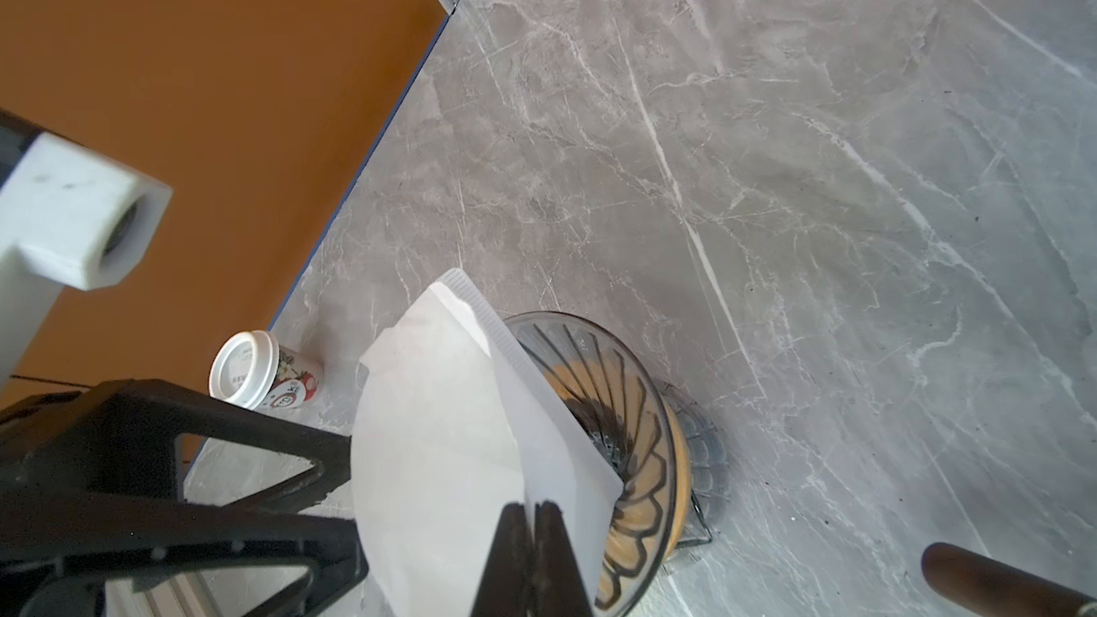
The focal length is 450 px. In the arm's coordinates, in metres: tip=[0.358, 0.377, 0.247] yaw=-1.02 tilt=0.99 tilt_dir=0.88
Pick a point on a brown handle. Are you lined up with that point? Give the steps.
Brown handle: pixel (1013, 596)
Spot straight below the gripper: (627, 514)
Offset right in the picture ≈ 0.122 m
Offset up in the picture ≈ -0.028 m
Picture right, in the arm's axes = (cos(yaw), sin(yaw)) = (cos(-1.02), sin(-1.02)) = (0.523, -0.852)
Picture up, in the arm's axes = (-sin(yaw), cos(yaw)) = (0.852, 0.523)
Move = offset right * picture right + offset up * picture up = 0.122 * (0.523, -0.852) + (-0.028) * (0.852, 0.523) = (0.040, -0.119) m
Goal = tip + move = (0.358, 0.377) + (0.040, -0.119) = (0.398, 0.258) m
Length of the move = sqrt(0.040^2 + (-0.119)^2) = 0.126 m
Lined up (within 0.02 m)? 0.126 >= 0.02, so no
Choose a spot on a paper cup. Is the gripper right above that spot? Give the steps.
Paper cup: pixel (260, 372)
Spot straight below the gripper: (627, 514)
Offset right in the picture ≈ -0.344 m
Offset up in the picture ≈ 0.100 m
Picture right, in the arm's axes = (cos(yaw), sin(yaw)) = (cos(-1.02), sin(-1.02)) = (0.523, -0.852)
Picture up, in the arm's axes = (-sin(yaw), cos(yaw)) = (0.852, 0.523)
Move = offset right * picture right + offset up * picture up = -0.344 * (0.523, -0.852) + 0.100 * (0.852, 0.523) = (-0.095, 0.345) m
Goal = tip + move = (0.358, 0.377) + (-0.095, 0.345) = (0.263, 0.722) m
Length of the move = sqrt((-0.095)^2 + 0.345^2) = 0.358 m
Lined up (within 0.02 m)? 0.358 >= 0.02, so no
